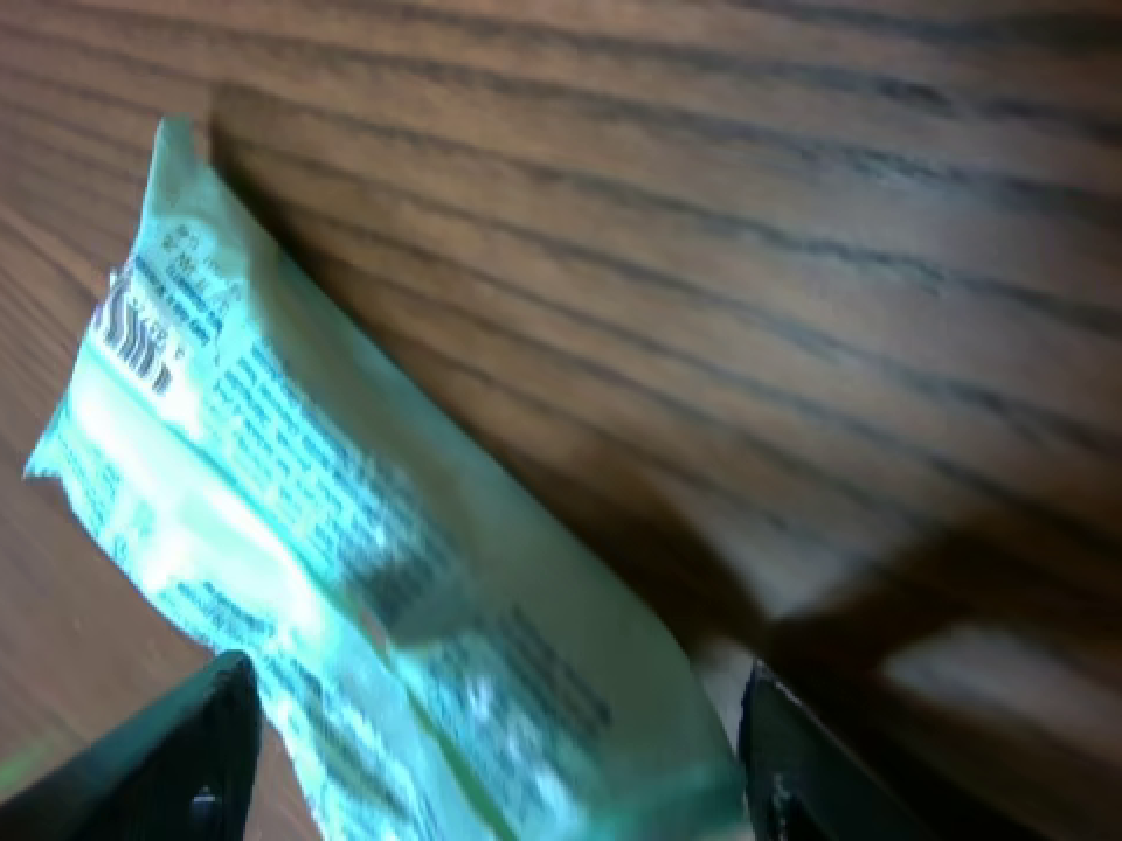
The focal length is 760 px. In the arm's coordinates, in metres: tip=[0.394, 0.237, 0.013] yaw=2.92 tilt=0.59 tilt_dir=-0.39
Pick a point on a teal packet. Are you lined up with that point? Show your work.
Teal packet: at (489, 711)
Going straight down, the gripper lands at: (494, 695)
Error right in the image ≈ 0.002 m
Error up in the image ≈ 0.000 m
Image right, in the arm's axes = (cos(yaw), sin(yaw)) = (cos(2.92), sin(2.92)) = (-0.976, 0.220)
Image up, in the arm's axes = (-sin(yaw), cos(yaw)) = (-0.220, -0.976)
Move = error right × image right + error up × image up = 0.002 × (-0.976, 0.220) + 0.000 × (-0.220, -0.976) = (-0.002, 0.000) m
New position = tip + move = (0.394, 0.237) + (-0.002, 0.000) = (0.392, 0.237) m
Length of the move = √((-0.002)² + 0.000²) = 0.002 m
Lined up (within 0.02 m)? 0.002 < 0.02, so yes
